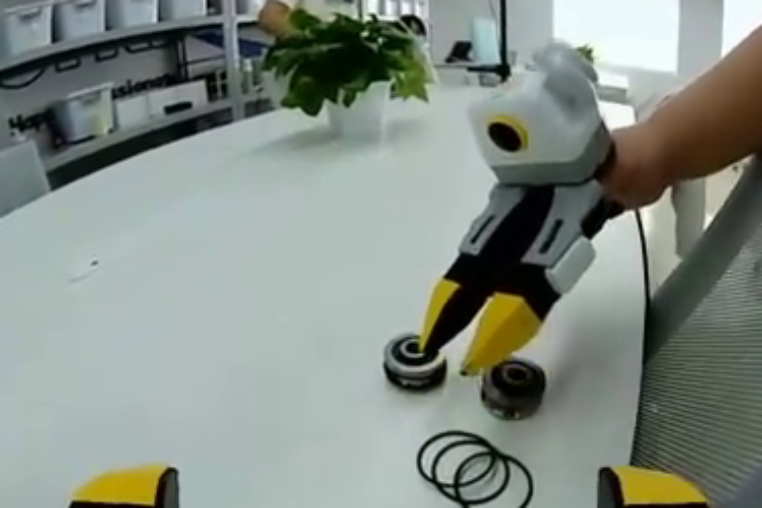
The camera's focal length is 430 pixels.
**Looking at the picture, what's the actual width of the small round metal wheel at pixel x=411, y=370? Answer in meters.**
0.040

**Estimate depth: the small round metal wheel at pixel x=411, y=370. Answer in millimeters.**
273

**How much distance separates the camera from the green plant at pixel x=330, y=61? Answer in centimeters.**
79.4

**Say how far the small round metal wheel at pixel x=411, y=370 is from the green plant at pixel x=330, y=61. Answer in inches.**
29.2

